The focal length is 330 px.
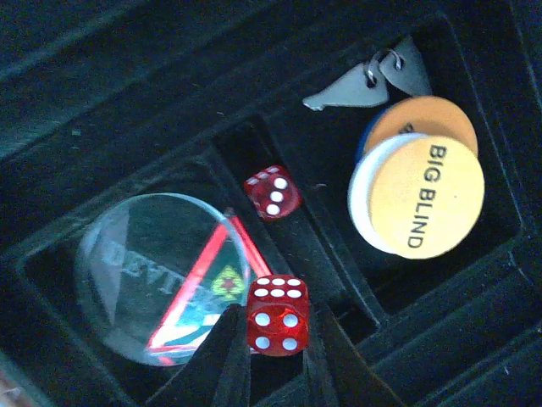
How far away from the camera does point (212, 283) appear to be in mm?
124

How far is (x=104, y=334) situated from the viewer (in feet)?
0.390

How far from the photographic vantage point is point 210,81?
121 mm

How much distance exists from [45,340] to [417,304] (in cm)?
13.7

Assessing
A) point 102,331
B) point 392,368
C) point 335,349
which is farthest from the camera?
point 392,368

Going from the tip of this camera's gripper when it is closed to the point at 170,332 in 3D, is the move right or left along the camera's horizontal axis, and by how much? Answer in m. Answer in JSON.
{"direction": "left", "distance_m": 0.039}

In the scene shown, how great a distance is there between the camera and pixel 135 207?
4.61 inches

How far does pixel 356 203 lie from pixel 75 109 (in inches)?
4.16

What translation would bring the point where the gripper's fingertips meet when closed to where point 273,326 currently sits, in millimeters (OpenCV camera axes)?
(-1, -4, -16)

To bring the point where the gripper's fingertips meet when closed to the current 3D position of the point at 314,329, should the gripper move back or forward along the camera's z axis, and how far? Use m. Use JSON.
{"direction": "back", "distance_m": 0.022}

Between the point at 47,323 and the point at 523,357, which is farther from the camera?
the point at 523,357

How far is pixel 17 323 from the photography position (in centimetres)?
10.3

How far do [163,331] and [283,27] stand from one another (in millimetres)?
121

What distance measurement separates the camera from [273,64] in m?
0.121

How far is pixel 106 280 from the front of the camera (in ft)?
0.387

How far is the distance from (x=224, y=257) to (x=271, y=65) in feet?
0.239

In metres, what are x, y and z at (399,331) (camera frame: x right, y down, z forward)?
(0.061, 0.061, 0.157)

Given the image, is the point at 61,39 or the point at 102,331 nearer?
the point at 61,39

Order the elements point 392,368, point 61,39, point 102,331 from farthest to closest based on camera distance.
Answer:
point 392,368
point 102,331
point 61,39

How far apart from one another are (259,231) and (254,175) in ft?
0.072

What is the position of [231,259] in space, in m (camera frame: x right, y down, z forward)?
(-0.015, 0.021, 0.125)

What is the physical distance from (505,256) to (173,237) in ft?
0.511

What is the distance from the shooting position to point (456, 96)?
0.129 meters

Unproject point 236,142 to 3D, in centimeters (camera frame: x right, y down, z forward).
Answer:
(-1.3, -2.3, 12.8)

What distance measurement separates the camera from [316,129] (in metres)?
0.133

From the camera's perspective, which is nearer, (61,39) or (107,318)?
(61,39)

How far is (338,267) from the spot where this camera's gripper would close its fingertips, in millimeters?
51
